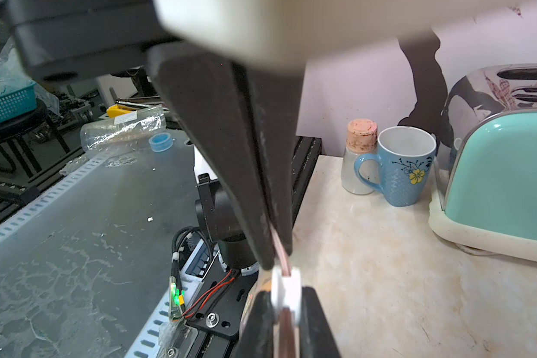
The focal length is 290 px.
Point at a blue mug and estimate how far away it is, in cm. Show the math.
Pixel: (405, 155)
Edge pixels: (378, 190), (425, 131)
Size in the image = sqrt((425 - 378)**2 + (190 - 131)**2) = 75 px
Physical size ~ 11.4 cm
Distance = focal length * physical size / size in the image = 290 * 11.4 / 75 = 44.1 cm
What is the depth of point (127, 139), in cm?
67.6
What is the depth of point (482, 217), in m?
0.370
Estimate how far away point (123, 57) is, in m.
0.072
